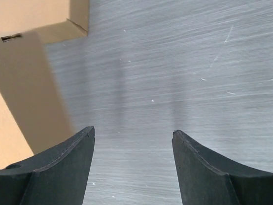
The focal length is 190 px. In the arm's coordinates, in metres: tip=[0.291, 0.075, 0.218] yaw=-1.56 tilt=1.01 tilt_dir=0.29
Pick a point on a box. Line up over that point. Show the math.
Box: at (12, 100)
Where the gripper would land: (181, 129)
Error right in the image ≈ -0.142 m
Error up in the image ≈ 0.032 m
Image right, in the arm's axes = (cos(yaw), sin(yaw)) = (cos(-1.56), sin(-1.56)) = (0.011, -1.000)
Image up, in the arm's axes = (-sin(yaw), cos(yaw)) = (1.000, 0.011)
Move = error right · image right + error up · image up = -0.142 · (0.011, -1.000) + 0.032 · (1.000, 0.011) = (0.030, 0.142) m
New position = tip + move = (0.291, 0.075) + (0.030, 0.142) = (0.321, 0.217) m
Length of the move = √(0.030² + 0.142²) = 0.145 m
Already lined up (within 0.02 m)? 0.145 ≥ 0.02, so no
